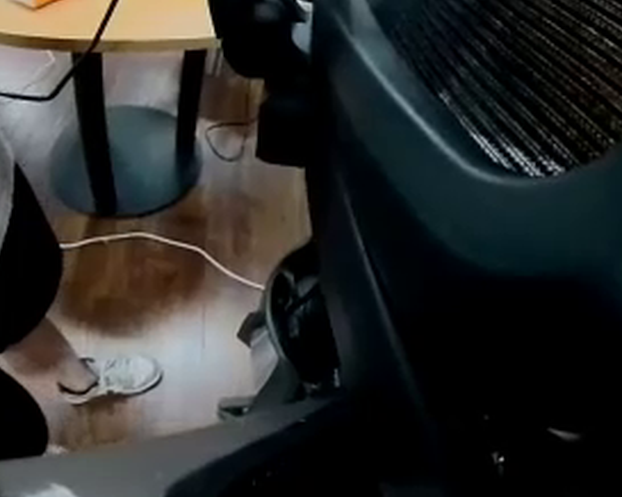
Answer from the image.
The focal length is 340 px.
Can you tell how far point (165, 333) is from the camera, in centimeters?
About 101.9 cm.

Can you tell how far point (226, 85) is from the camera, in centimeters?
About 169.0 cm.

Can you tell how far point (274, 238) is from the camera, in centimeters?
About 129.3 cm.

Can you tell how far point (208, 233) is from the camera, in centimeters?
About 123.1 cm.

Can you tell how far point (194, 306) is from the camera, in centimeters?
About 108.5 cm.

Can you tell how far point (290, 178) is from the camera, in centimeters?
About 147.1 cm.

